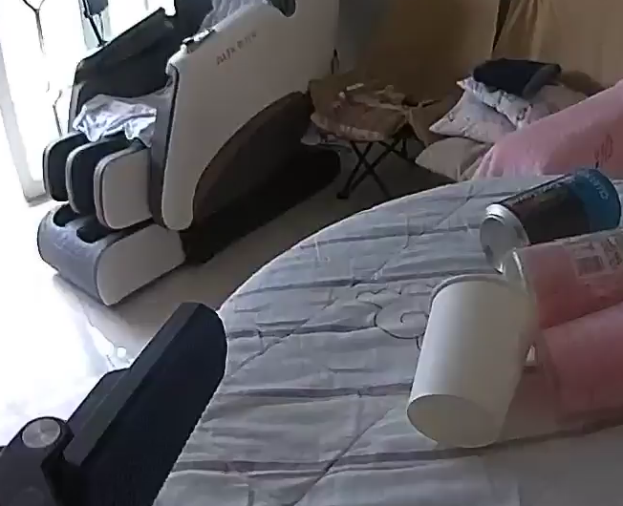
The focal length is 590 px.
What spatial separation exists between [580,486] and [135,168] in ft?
5.176

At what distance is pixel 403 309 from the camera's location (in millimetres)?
429

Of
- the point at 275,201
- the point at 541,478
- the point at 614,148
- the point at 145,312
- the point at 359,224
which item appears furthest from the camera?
the point at 275,201

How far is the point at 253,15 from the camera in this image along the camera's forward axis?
176.6 cm

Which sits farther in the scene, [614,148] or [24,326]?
[24,326]

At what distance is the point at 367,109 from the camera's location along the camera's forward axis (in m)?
1.866

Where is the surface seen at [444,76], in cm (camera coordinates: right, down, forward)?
(44.6, -59.8, 190.0)

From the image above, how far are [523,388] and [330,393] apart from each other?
0.389 ft

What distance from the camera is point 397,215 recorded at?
55.3cm

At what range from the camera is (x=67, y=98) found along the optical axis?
251.1 cm

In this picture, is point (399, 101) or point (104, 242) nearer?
point (104, 242)

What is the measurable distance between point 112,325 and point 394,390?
154.0cm

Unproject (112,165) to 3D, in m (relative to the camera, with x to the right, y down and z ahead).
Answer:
(-0.581, -0.223, 1.619)

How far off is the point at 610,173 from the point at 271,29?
117.8 centimetres

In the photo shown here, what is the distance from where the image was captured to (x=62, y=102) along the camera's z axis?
249.8 cm

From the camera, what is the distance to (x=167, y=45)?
2099 mm

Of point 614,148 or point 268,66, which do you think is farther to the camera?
point 268,66

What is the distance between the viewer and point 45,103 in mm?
2480

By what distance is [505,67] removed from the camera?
1497mm

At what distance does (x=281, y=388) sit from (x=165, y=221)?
1411 mm

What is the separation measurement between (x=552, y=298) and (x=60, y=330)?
1.715 m

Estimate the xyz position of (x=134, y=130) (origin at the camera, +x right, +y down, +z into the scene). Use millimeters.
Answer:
(-556, -348, 1732)

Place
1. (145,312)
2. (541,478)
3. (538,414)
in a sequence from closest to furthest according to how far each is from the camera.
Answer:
1. (541,478)
2. (538,414)
3. (145,312)
